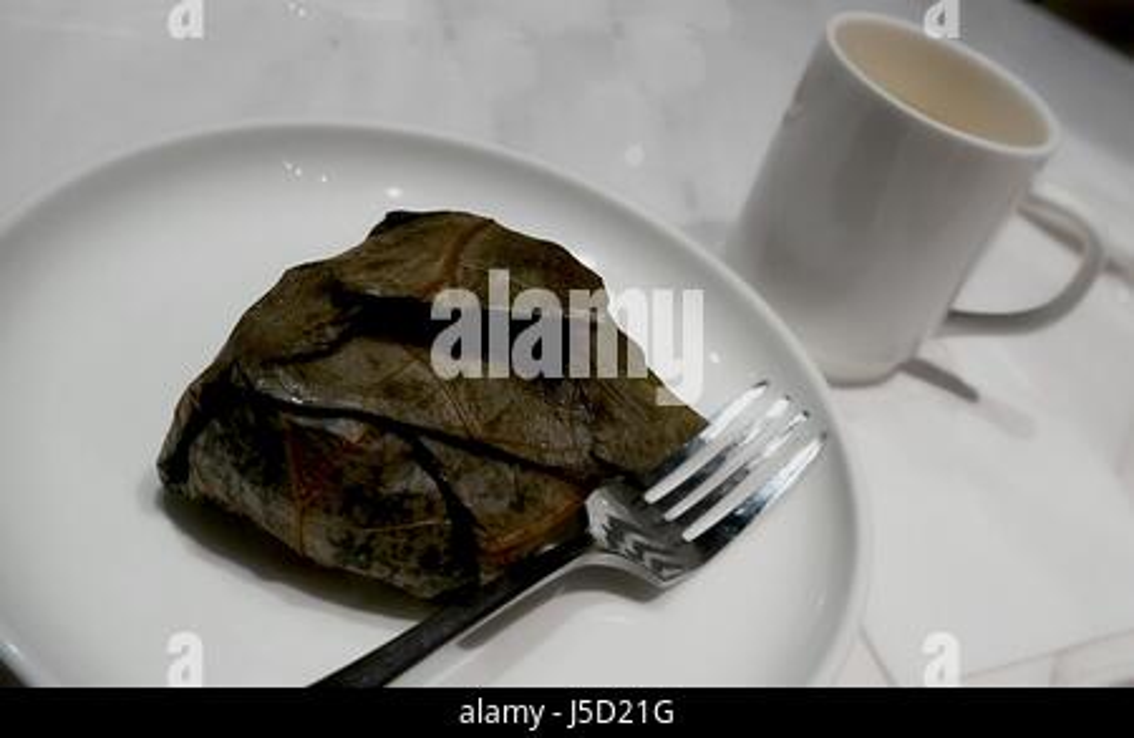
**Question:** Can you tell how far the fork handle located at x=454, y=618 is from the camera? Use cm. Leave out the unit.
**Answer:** 34.0

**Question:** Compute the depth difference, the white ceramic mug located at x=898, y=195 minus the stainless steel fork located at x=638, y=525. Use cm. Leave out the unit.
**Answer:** 6.9

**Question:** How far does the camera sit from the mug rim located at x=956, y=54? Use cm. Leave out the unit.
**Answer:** 48.1

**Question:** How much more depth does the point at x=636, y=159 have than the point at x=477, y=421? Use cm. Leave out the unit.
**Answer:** 18.8

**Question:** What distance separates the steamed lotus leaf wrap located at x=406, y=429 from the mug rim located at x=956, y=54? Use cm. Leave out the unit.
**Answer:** 22.2

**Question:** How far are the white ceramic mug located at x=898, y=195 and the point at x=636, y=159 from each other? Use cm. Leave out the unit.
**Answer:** 12.7

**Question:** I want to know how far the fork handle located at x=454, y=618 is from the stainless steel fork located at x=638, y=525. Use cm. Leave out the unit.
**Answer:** 5.2

